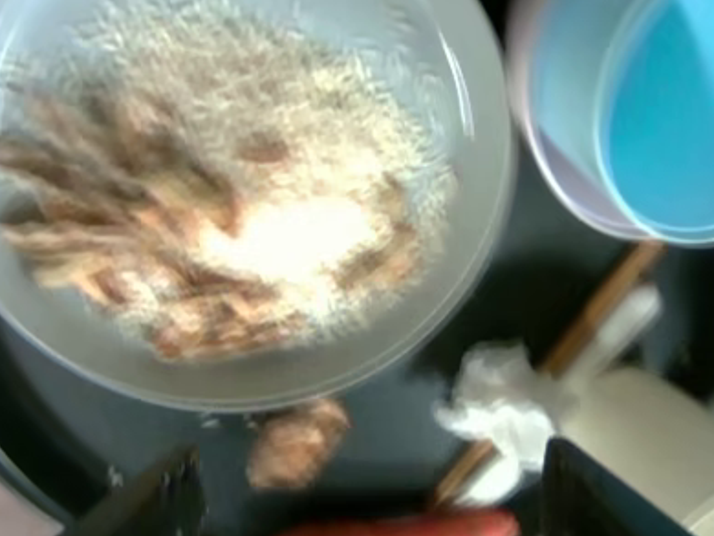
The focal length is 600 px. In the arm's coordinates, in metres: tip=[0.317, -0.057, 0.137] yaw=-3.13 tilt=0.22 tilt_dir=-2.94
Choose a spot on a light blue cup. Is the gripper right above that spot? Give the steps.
Light blue cup: pixel (707, 50)
Going straight down, the gripper lands at: (298, 218)
Error right in the image ≈ 0.132 m
Error up in the image ≈ 0.055 m
Image right, in the arm's axes = (cos(yaw), sin(yaw)) = (cos(-3.13), sin(-3.13)) = (-1.000, -0.012)
Image up, in the arm's axes = (-sin(yaw), cos(yaw)) = (0.012, -1.000)
Move = error right · image right + error up · image up = 0.132 · (-1.000, -0.012) + 0.055 · (0.012, -1.000) = (-0.131, -0.057) m
Goal = tip + move = (0.317, -0.057) + (-0.131, -0.057) = (0.186, -0.114) m
Length of the move = √((-0.131)² + (-0.057)²) = 0.143 m
Lined up (within 0.02 m)? 0.143 ≥ 0.02, so no
